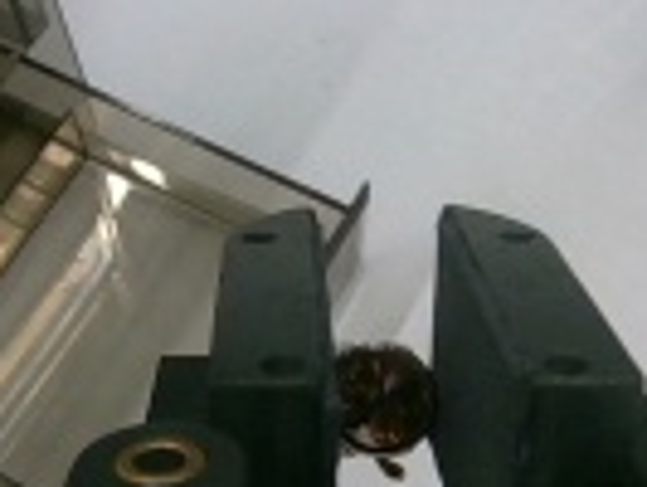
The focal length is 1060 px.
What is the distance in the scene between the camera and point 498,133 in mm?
246

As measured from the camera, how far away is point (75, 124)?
0.226 metres

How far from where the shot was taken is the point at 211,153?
20.6 cm

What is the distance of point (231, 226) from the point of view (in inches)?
9.19

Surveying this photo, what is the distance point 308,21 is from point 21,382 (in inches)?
4.37

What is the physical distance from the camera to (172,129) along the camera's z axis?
0.208 m

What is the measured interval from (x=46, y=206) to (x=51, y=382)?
0.041 meters

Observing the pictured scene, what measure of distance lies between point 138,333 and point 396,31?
0.320ft

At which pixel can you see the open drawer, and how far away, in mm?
[80, 309], 222 mm

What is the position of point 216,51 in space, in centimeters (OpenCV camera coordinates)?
(-2.6, -4.5, 25.8)

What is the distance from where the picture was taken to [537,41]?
258mm

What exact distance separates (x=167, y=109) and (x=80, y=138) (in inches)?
1.03

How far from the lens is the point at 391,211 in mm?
235

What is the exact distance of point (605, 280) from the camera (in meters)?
0.227

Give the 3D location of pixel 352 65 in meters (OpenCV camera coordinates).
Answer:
(0.007, -0.041, 0.255)
